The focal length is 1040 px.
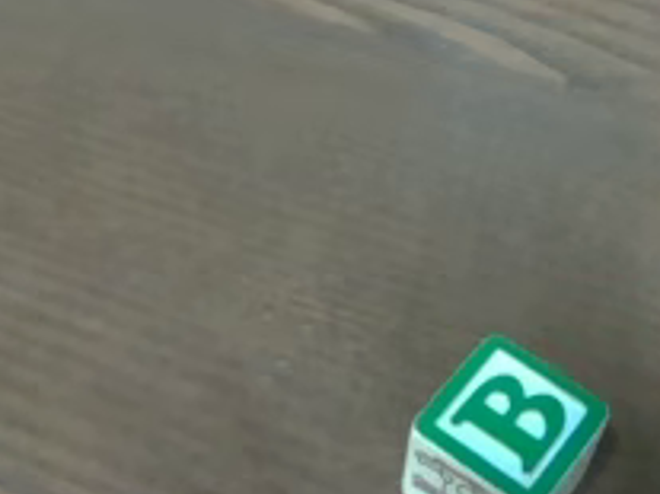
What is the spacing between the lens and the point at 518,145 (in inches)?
11.33

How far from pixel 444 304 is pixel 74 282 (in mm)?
89

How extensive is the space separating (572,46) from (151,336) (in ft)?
0.52

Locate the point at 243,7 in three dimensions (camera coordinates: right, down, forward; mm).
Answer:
(-25, -73, 322)

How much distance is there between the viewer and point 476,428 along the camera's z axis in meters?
0.20

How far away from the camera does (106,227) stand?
0.27 metres

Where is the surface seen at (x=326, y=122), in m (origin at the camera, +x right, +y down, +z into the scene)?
(0.000, -0.035, 0.292)

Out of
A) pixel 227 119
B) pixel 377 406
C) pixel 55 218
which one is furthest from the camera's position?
pixel 227 119

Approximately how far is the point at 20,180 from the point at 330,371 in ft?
0.32

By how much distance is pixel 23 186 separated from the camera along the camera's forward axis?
27.6 centimetres

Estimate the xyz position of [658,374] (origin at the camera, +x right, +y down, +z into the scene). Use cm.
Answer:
(8.0, 3.1, 24.3)

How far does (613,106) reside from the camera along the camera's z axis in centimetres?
29.9

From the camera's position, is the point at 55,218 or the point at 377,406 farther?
the point at 55,218

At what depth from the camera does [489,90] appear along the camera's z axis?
30.1 cm

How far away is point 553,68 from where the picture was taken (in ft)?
1.01

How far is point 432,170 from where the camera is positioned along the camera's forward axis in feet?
0.92

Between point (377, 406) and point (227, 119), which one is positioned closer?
point (377, 406)

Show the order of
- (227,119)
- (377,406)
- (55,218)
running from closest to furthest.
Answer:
(377,406) → (55,218) → (227,119)

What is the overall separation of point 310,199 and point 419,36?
0.07 metres

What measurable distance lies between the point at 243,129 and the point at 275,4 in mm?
53

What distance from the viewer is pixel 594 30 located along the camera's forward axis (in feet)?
1.05

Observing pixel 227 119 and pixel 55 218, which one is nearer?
pixel 55 218

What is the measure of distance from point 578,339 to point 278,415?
0.07 meters
